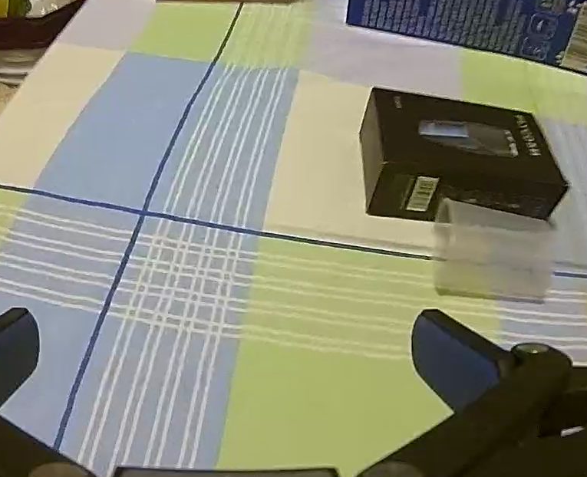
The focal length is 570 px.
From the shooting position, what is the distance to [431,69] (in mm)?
488

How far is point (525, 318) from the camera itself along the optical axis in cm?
32.3

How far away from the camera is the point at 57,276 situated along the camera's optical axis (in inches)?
11.67

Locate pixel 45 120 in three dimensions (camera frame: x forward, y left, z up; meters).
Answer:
(0.378, 0.177, 0.083)

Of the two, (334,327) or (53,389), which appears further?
(334,327)

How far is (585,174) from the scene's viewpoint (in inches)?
16.65

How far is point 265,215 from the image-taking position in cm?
35.0

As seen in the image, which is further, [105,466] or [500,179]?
[500,179]

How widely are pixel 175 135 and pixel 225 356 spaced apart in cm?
17.3

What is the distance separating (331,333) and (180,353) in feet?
0.26

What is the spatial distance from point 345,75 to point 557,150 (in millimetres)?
190

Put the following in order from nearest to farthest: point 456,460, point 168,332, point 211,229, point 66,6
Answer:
point 456,460 < point 168,332 < point 211,229 < point 66,6

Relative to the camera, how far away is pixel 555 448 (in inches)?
2.61

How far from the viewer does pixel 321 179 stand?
0.38 m

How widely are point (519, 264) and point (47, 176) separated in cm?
30.1

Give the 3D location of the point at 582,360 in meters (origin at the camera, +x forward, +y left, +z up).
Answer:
(0.307, -0.173, -0.075)

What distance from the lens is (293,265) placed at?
1.075 ft

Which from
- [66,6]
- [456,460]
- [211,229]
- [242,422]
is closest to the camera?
[456,460]

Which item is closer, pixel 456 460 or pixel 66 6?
pixel 456 460

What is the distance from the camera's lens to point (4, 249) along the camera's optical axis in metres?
0.30

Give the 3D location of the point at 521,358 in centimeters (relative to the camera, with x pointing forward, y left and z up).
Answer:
(10.0, -4.3, -2.3)

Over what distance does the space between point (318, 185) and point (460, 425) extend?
0.991 feet

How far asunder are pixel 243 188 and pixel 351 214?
7.0 cm
